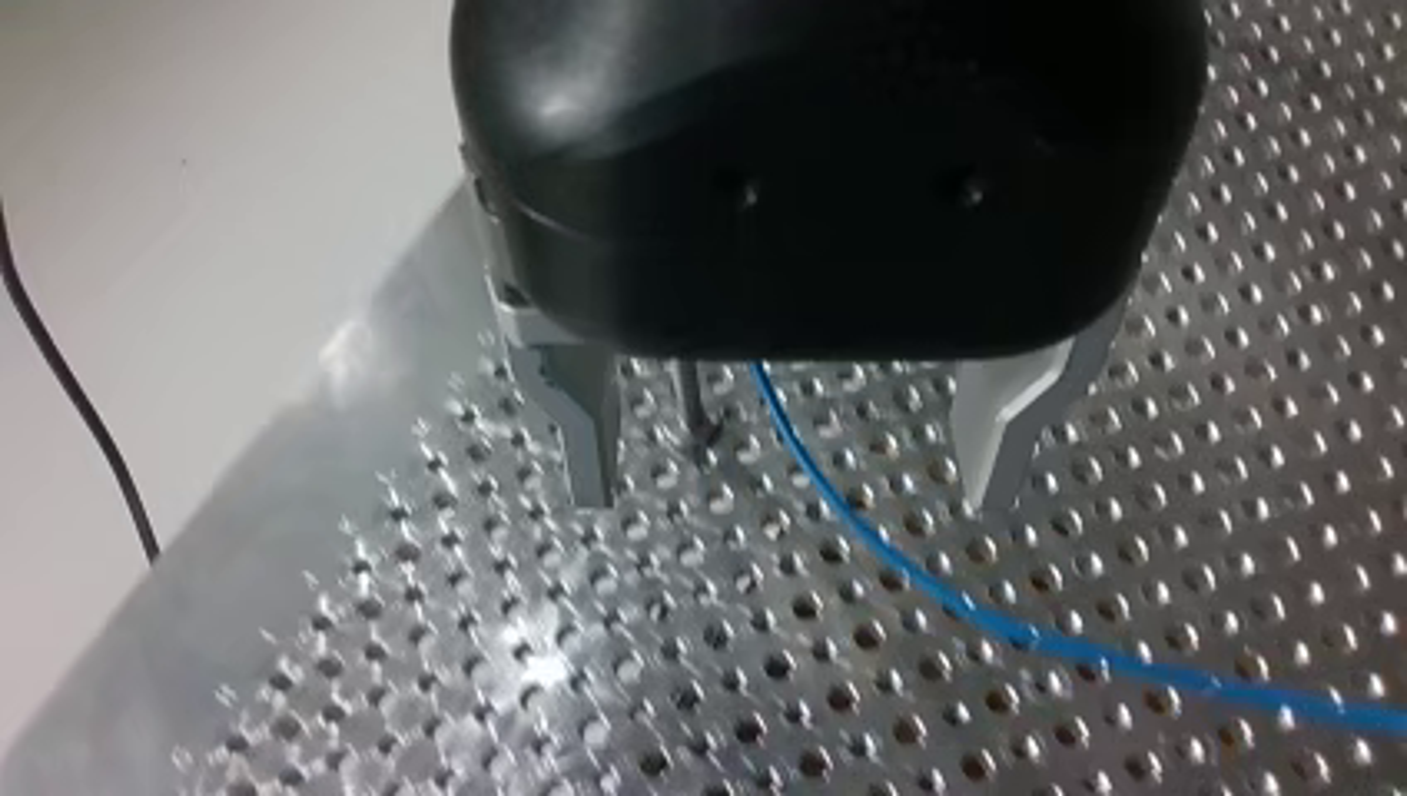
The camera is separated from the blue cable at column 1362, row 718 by 28.1 centimetres.
